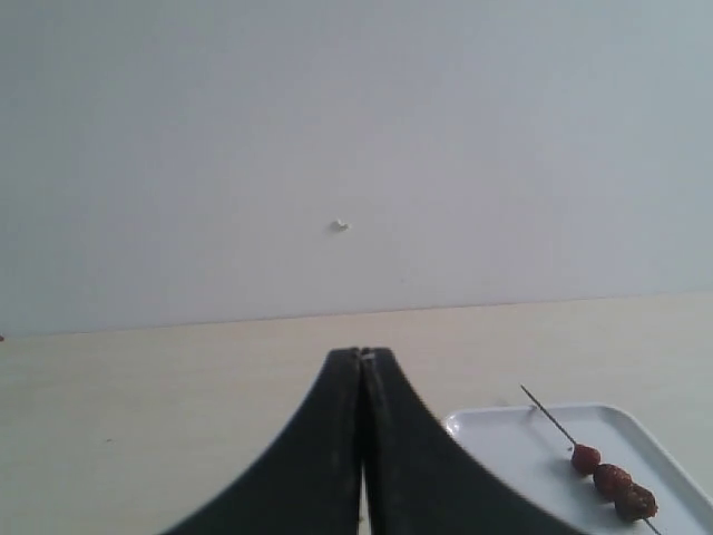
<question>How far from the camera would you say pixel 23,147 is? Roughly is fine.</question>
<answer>56 centimetres.</answer>
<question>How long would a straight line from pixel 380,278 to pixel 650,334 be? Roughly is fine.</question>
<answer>34 centimetres.</answer>
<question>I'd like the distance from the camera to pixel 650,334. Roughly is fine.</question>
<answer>69 centimetres.</answer>
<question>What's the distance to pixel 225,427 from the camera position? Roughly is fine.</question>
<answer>50 centimetres.</answer>
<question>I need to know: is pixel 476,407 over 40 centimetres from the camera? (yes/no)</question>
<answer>Yes.</answer>
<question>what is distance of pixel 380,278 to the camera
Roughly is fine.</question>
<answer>71 centimetres.</answer>
